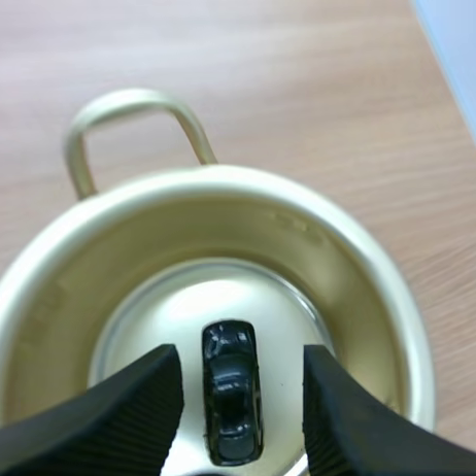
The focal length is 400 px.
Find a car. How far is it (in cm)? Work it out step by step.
Position in the image: (230, 391)
Opposite edges: (204, 394), (260, 391)
Apparent size = √((260 − 204)² + (394 − 391)²) = 56 px
Real size ≈ 2.4 cm
Distance = focal length × real size / apparent size = 400 × 2.4 / 56 = 17.1 cm
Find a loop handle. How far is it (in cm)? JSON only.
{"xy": [130, 101], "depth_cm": 24.7}
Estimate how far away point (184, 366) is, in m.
0.205
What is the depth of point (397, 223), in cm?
25.0
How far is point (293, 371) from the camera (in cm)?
21.1
